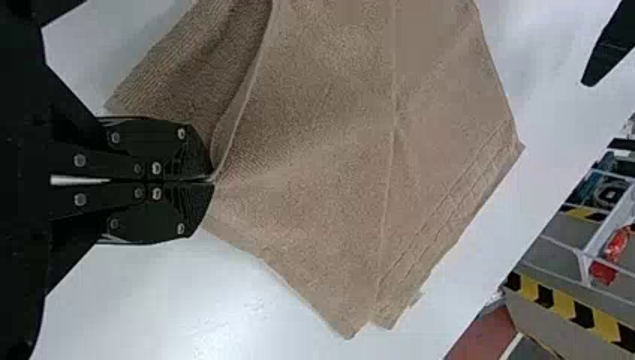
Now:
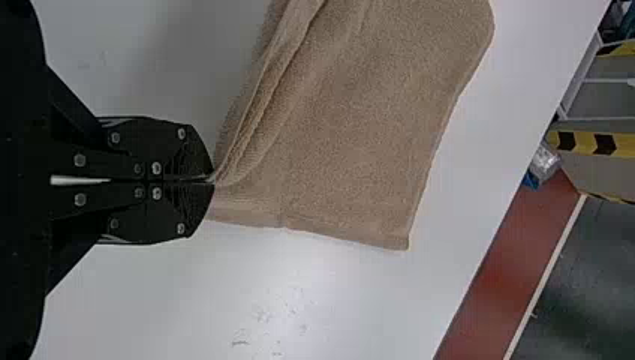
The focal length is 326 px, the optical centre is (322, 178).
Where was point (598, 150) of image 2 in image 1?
[538, 300]
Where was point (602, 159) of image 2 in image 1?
[542, 310]
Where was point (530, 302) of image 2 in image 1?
out of view
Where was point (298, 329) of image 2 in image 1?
out of view
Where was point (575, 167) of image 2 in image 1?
[517, 307]
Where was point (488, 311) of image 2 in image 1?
out of view
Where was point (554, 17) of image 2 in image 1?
[487, 239]
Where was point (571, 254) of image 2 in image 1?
out of view
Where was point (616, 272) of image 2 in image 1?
out of view
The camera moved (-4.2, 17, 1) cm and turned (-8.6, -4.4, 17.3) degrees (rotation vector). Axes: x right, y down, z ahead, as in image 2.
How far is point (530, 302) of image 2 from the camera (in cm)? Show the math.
Match in image 1: out of view, so can't triangulate
Estimated depth ~ 249.0 cm
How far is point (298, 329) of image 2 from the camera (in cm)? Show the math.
Match in image 1: out of view, so can't triangulate
Estimated depth ~ 34.2 cm
